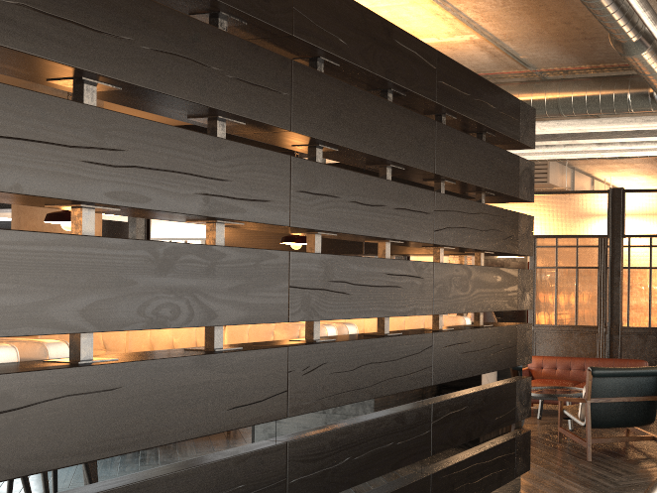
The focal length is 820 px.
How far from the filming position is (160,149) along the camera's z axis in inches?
120

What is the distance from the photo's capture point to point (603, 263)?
1104 centimetres

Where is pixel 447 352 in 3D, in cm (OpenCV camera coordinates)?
(65, 59, 470)

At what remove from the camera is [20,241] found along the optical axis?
265 cm

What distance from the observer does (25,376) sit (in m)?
2.65

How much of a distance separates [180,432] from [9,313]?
73 cm

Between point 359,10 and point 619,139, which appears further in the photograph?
point 619,139

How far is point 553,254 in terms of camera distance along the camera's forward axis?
37.7 feet

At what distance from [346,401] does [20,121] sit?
1817 millimetres

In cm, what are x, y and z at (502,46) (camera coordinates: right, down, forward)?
(114, -136, 560)

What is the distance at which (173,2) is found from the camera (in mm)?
3360

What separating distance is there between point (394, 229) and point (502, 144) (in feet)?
6.02

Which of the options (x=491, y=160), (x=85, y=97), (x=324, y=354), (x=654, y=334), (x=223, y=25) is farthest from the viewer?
(x=654, y=334)

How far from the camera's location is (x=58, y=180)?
2750 mm

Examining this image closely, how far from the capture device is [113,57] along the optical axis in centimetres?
291

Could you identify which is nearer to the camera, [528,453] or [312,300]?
[312,300]

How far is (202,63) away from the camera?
10.6 feet

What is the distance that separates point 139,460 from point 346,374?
3.60 ft

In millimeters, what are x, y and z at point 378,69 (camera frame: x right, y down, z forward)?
(238, -843, 4138)

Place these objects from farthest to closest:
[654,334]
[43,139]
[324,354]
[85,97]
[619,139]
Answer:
[654,334] → [619,139] → [324,354] → [85,97] → [43,139]

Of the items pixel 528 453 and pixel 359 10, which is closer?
pixel 359 10

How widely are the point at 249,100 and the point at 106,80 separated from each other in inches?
23.1

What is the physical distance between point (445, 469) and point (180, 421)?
6.66 ft
